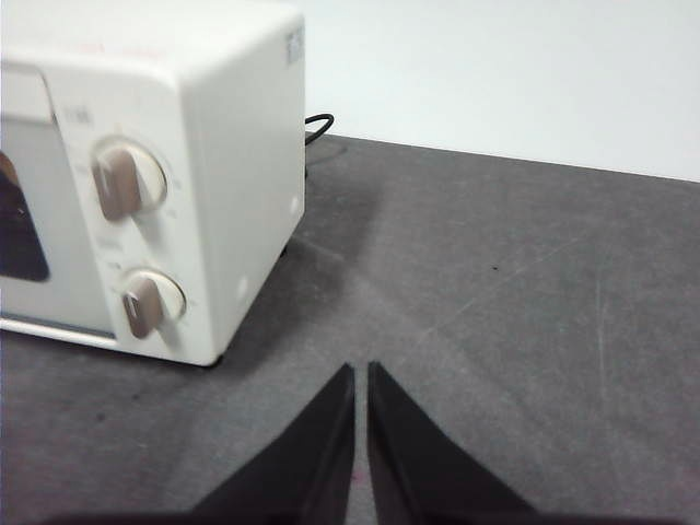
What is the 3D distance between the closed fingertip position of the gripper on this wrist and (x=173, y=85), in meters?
0.157

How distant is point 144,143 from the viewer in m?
0.225

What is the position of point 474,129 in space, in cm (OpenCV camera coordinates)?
(15.8, -18.0, 67.6)

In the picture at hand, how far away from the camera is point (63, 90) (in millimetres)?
218

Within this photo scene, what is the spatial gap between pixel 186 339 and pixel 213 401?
49mm

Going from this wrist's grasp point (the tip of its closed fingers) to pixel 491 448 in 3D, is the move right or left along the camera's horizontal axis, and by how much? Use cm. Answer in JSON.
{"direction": "right", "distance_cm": 8.0}

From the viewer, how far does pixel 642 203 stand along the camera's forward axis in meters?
0.605

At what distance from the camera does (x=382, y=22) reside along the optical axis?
0.622 m

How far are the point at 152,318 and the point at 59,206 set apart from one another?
2.96 inches

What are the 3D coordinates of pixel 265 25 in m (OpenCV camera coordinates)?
(-0.057, -0.145, 0.304)

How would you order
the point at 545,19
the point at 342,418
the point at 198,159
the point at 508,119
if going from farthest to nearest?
the point at 508,119
the point at 545,19
the point at 198,159
the point at 342,418

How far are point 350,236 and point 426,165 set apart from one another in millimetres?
211

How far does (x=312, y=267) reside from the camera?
443 mm

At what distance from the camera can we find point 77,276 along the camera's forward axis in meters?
0.285

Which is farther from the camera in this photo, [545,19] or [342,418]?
[545,19]

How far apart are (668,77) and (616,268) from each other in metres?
0.286

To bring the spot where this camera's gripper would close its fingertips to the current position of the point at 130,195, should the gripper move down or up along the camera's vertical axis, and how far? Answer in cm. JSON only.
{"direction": "up", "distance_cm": 6.1}

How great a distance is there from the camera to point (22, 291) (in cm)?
30.5

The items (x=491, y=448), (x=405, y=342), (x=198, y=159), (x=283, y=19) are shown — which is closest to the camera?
(x=198, y=159)

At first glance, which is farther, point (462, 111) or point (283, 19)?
point (462, 111)

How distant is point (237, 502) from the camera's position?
0.068m

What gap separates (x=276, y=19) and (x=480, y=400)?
11.26 inches

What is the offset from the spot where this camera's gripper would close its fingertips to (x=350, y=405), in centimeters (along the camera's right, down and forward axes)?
(-0.3, 0.0, -2.2)

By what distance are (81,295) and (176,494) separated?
12.8 centimetres

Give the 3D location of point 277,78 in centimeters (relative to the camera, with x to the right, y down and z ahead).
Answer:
(-5.3, -11.9, 32.2)

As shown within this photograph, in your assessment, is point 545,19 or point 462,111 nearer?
point 545,19

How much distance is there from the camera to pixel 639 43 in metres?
0.584
